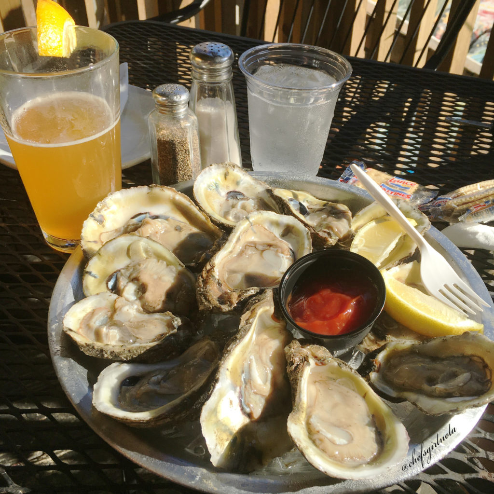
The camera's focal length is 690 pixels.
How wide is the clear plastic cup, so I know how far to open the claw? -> 2.9 inches
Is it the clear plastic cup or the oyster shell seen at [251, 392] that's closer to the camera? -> the oyster shell
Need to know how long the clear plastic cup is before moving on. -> 4.5 inches
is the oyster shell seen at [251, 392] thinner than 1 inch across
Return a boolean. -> false
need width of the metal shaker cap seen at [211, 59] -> 1.4 inches
